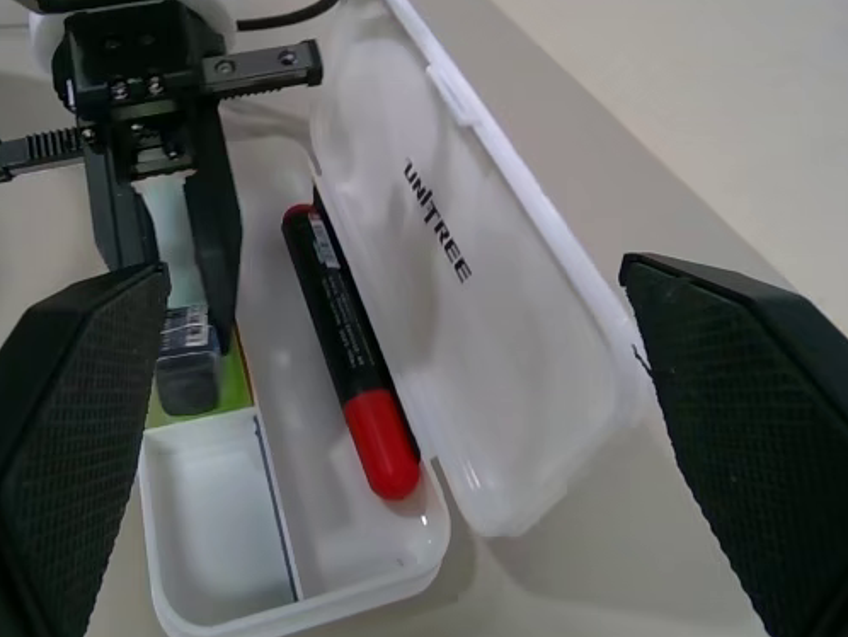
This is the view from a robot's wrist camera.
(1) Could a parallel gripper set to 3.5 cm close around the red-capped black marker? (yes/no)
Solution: Yes
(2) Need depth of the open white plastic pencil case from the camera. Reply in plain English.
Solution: Close to 17 cm.
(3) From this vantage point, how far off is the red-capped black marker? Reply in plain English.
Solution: Close to 23 cm.
